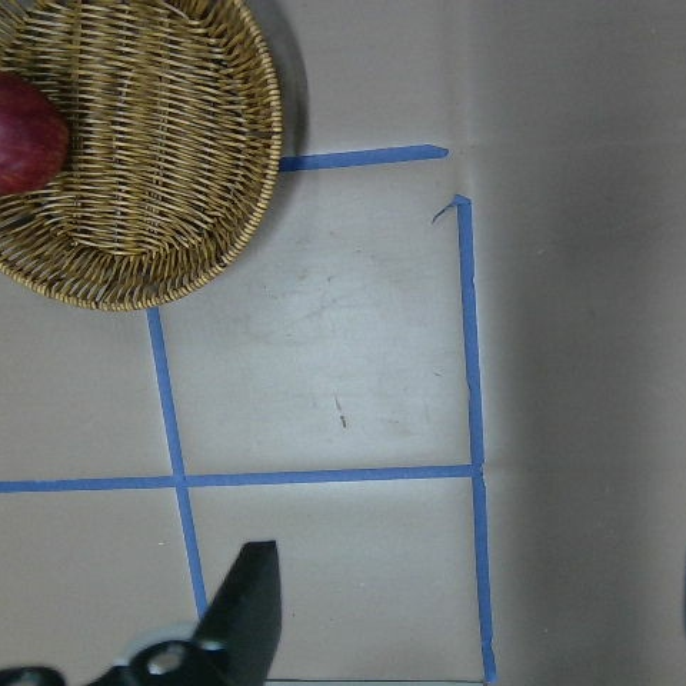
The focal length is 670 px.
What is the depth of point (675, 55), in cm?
42.8
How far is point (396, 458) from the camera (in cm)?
51.5
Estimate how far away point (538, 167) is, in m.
0.45
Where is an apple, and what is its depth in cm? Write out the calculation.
Pixel: (12, 135)
Edge pixels: (10, 73), (10, 193)
Span in pixels = 193 - 73 = 120 px
Real span ≈ 7.5 cm
Distance = focal length * real span / span in pixels = 670 * 7.5 / 120 = 41.9 cm
